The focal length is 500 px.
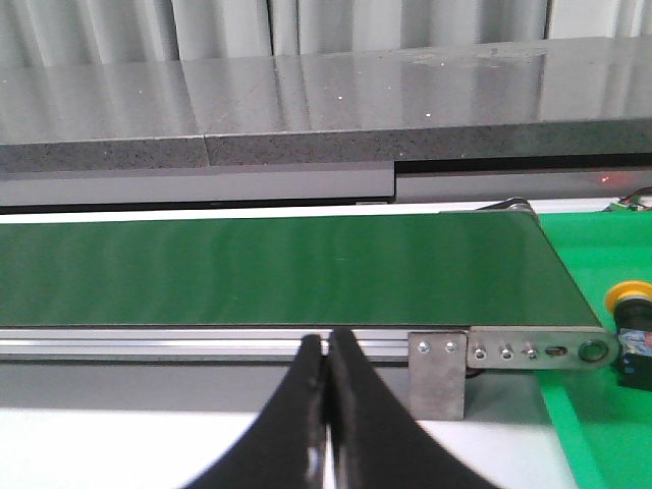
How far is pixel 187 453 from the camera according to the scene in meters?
0.313

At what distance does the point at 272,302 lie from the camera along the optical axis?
32.8 cm

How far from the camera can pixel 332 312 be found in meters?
0.313

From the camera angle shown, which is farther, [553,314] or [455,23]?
[455,23]

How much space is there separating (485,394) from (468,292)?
73mm

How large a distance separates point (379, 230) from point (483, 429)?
0.161m

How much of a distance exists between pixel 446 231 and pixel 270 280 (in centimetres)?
14.5

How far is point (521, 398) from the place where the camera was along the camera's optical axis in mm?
333

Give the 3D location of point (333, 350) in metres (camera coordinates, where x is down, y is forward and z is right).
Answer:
(0.024, 0.101, 0.002)

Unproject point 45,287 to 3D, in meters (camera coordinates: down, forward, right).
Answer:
(0.039, 0.363, -0.199)

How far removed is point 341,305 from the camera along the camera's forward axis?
1.047 feet

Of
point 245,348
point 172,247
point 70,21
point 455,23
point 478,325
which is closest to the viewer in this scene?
point 478,325

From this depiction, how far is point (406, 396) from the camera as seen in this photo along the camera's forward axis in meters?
0.326

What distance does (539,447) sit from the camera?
0.983 ft

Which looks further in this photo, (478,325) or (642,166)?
(642,166)

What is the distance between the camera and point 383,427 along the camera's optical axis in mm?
75

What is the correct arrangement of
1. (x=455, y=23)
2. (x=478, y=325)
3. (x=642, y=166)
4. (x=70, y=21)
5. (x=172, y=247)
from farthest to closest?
(x=70, y=21) > (x=455, y=23) > (x=642, y=166) > (x=172, y=247) > (x=478, y=325)

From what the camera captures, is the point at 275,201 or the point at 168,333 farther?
the point at 275,201

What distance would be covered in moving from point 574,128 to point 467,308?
1.086 feet

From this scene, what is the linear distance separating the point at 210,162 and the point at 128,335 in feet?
1.050

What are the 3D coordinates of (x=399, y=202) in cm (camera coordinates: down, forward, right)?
(-3.7, 61.5, 9.5)

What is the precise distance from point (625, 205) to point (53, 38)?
1195 millimetres

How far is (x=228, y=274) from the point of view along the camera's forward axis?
1.185 feet
